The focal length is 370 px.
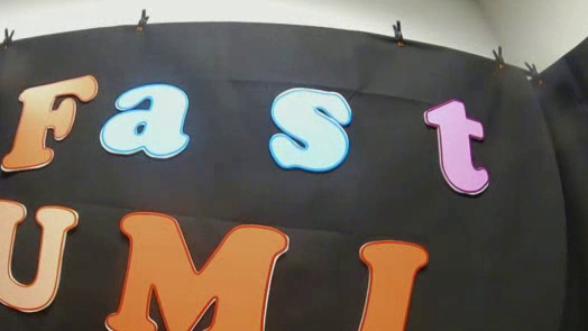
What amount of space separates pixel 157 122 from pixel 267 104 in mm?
284

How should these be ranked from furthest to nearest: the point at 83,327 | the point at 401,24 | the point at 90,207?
1. the point at 401,24
2. the point at 90,207
3. the point at 83,327

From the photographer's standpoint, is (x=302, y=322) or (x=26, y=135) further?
(x=26, y=135)

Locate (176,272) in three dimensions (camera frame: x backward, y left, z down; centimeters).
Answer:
(-72.0, 24.4, 25.9)

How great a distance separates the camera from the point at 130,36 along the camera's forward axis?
1053 millimetres

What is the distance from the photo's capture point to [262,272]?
2.401 feet

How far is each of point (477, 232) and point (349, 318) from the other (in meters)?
0.393

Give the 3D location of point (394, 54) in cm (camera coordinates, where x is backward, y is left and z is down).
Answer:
(-103.5, -31.5, -38.0)

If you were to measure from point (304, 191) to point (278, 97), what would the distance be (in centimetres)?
29.4

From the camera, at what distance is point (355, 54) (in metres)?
1.023

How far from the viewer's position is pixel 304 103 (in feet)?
3.046

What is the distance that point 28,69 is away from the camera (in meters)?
1.004

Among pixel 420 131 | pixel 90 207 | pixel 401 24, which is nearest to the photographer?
pixel 90 207

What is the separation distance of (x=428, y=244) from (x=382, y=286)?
156 millimetres

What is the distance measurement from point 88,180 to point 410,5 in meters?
1.413

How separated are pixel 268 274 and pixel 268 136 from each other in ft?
1.208

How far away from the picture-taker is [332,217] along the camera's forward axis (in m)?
0.800

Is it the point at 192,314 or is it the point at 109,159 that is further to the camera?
the point at 109,159

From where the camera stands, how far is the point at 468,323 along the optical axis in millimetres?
719

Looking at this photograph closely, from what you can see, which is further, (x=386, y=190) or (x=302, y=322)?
(x=386, y=190)

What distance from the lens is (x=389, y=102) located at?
37.32 inches

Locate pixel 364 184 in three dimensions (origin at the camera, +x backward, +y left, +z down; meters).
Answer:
(-0.838, -0.162, 0.045)

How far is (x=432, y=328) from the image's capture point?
0.711 meters
